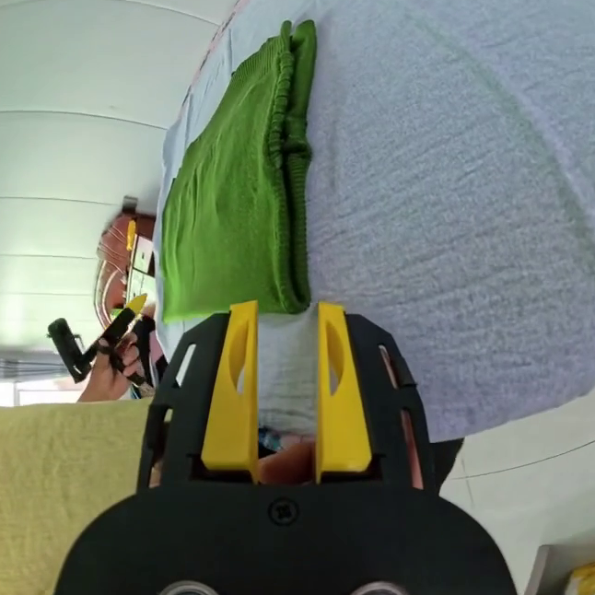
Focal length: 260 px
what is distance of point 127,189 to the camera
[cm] 134.8 cm.
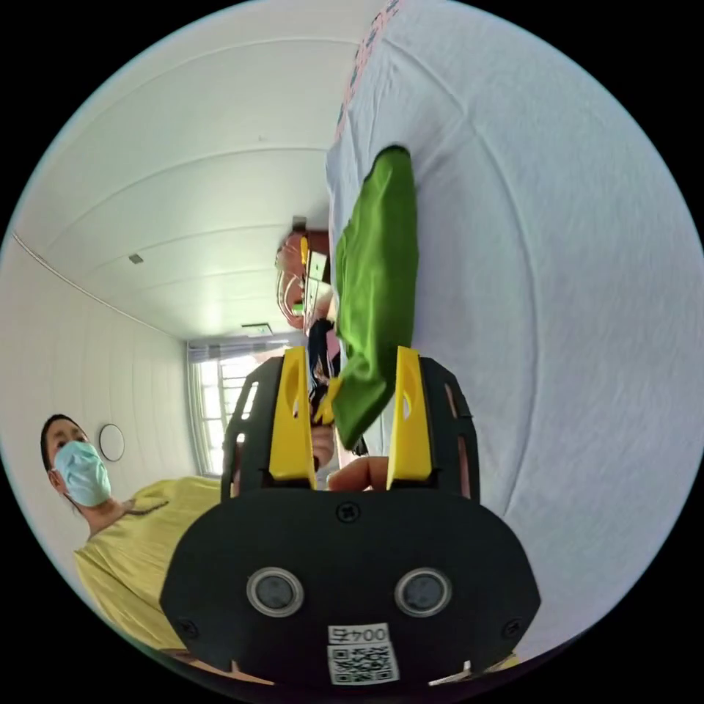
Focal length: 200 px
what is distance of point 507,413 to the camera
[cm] 12.2 cm.
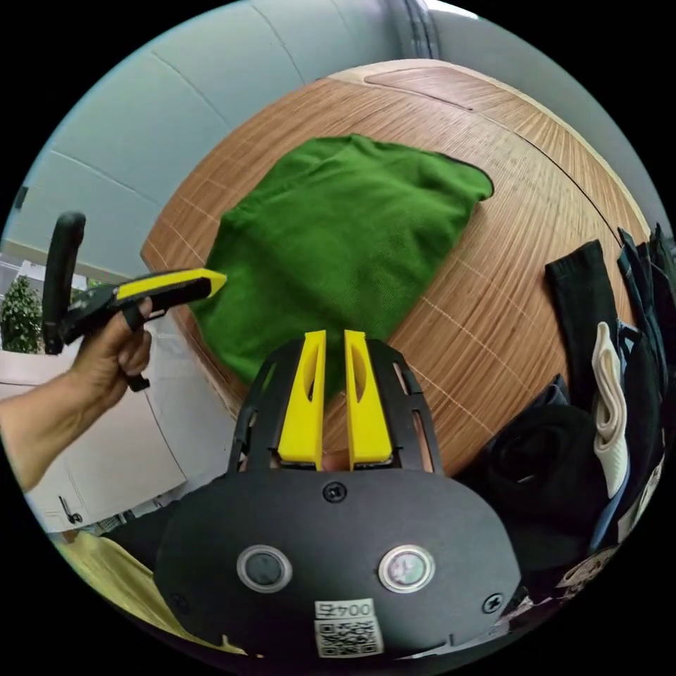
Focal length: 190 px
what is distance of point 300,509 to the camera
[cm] 4.0 cm.
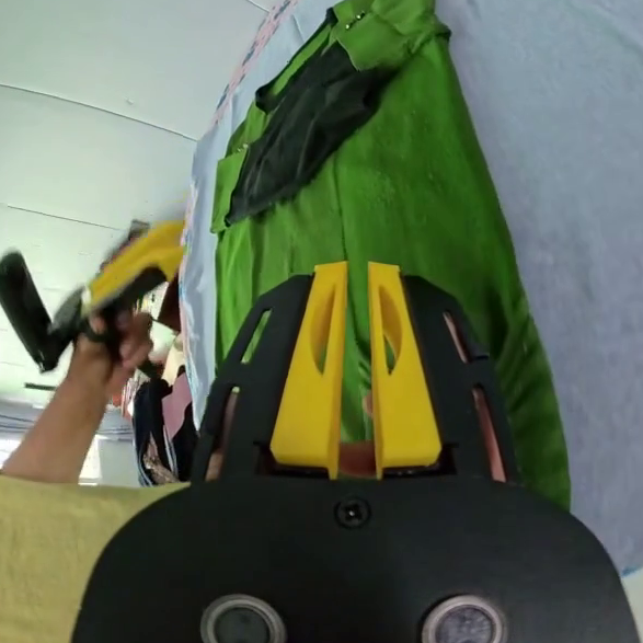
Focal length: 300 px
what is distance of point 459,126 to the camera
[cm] 20.3 cm.
